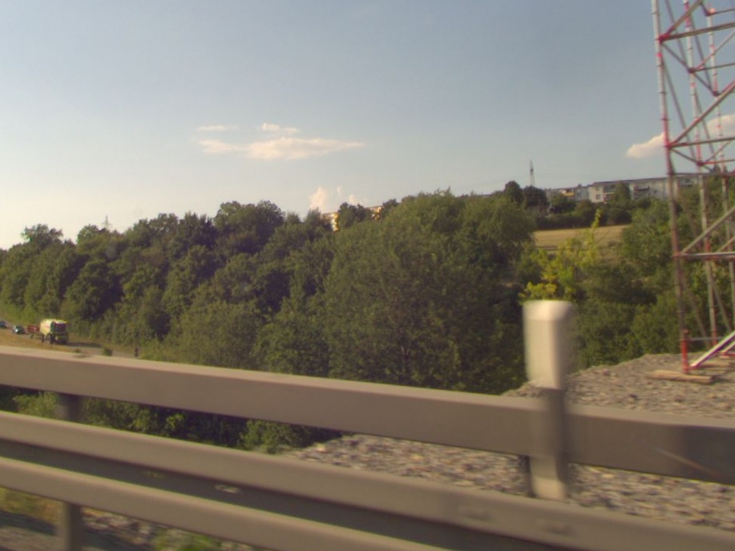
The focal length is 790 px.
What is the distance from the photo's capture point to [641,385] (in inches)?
608

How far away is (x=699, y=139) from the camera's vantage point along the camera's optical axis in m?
18.8

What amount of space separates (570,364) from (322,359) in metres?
52.9

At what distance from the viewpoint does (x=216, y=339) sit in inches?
1781

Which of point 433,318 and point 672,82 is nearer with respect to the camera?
point 672,82

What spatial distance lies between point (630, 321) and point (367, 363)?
174 feet

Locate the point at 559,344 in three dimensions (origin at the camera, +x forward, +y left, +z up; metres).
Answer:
(83.13, -18.20, -6.38)

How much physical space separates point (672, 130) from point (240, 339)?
102ft

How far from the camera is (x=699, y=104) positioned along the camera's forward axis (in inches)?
745

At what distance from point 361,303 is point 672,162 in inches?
724

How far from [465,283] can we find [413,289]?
2314mm

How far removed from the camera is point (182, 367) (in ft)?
144

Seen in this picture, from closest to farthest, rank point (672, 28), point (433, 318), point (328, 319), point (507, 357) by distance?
point (672, 28) → point (433, 318) → point (507, 357) → point (328, 319)

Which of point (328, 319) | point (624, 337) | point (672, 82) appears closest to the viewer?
point (672, 82)

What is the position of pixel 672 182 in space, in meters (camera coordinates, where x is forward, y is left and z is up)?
(15.99, -5.56, 1.72)

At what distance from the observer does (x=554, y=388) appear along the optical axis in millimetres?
81517

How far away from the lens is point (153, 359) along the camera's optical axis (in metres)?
43.2

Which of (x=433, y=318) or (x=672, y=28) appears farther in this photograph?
(x=433, y=318)

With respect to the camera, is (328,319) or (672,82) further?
(328,319)

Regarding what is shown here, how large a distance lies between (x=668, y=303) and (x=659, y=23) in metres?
63.6

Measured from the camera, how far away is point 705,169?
18755 millimetres

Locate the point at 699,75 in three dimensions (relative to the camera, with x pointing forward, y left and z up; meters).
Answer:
(19.09, -7.27, 4.36)

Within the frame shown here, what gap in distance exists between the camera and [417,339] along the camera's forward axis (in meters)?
31.1
